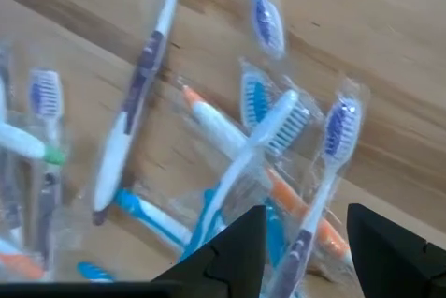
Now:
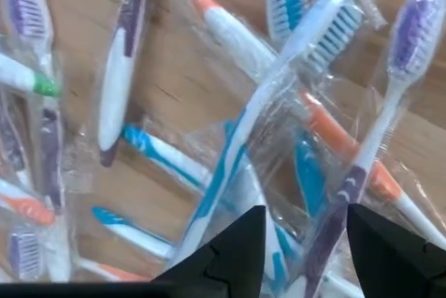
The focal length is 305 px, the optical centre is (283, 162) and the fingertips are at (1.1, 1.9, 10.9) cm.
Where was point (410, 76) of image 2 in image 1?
[339, 161]
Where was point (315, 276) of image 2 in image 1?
out of view
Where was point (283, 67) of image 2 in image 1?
[252, 149]
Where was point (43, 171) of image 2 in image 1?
[37, 229]
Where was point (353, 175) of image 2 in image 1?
[301, 237]
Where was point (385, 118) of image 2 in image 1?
[323, 192]
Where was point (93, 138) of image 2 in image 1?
[88, 200]
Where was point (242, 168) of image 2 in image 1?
[217, 228]
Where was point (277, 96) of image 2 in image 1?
[247, 170]
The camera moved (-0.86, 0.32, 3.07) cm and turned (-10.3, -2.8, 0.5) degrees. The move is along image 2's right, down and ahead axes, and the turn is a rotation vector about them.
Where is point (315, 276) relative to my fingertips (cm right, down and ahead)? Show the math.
In image 1: out of view, so can't triangulate
Depth by eye ≈ 12.1 cm
Right of the camera = (x - centre x) · depth / focal length = (315 - 283) · 12.1 / 305 = 1.3 cm
Down from the camera = (y - centre y) · depth / focal length = (276 - 162) · 12.1 / 305 = 4.5 cm
Offset = (right, down, depth) - fingertips = (1.3, 4.5, 12.1) - (1.1, 1.9, 10.9) = (0.2, 2.6, 1.2) cm
Is that point where the fingertips would close? no
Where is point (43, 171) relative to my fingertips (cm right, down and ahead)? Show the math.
In image 1: (37, 229)
Lens distortion: small
Without the rotation = (37, 229) rotated by (10.3, 2.8, -0.5) degrees = (66, 174)
Shift in x = 66 - 43 = 23 px
Pixels from centre = 66 - 283 = -217 px
Depth = (focal length · move right - pixels from centre · move ahead) / shift = (305 · (-0.86) - (-217) · 3.07) / 23 = (-262.3 - (-666.19)) / 23 = 403.89 / 23 = 17.6 cm
Right of the camera ≈ -14.1 cm
Down from the camera ≈ 0.6 cm
Offset = (right, down, depth) - fingertips = (-14.1, 0.6, 17.6) - (1.1, 1.9, 10.9) = (-15.2, -1.3, 6.7) cm
Is that point where the fingertips would close? no
